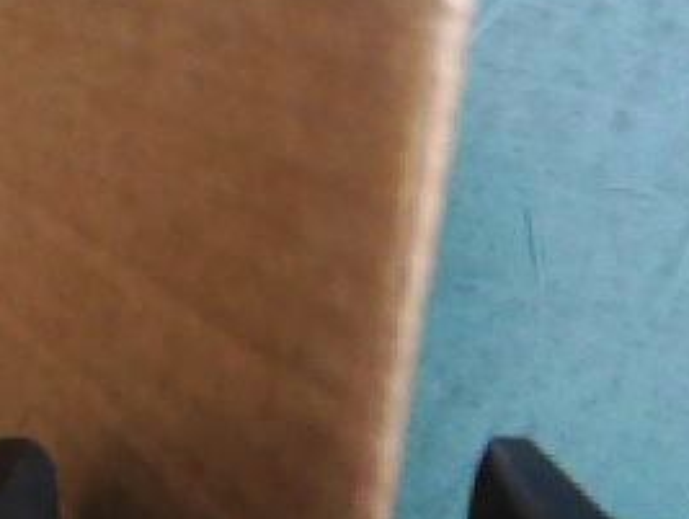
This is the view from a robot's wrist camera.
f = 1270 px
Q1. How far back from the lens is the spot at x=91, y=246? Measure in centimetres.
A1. Close to 13.7 centimetres.

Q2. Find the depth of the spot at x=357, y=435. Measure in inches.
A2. Roughly 4.0 inches from the viewpoint.

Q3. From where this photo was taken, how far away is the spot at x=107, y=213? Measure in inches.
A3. Roughly 5.3 inches from the viewpoint.

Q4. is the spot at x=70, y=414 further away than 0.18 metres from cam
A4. no

